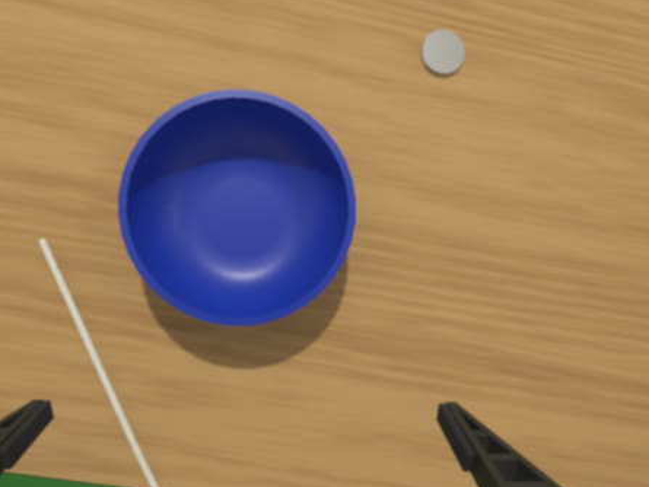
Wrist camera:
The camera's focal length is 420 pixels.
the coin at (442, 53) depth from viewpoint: 20.7 cm.
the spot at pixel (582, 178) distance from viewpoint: 21.5 cm.
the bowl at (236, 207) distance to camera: 18.3 cm.
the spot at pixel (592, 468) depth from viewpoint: 20.3 cm.
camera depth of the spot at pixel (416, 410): 19.2 cm.
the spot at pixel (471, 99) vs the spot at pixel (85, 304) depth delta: 3.7 cm.
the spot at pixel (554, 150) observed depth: 21.4 cm.
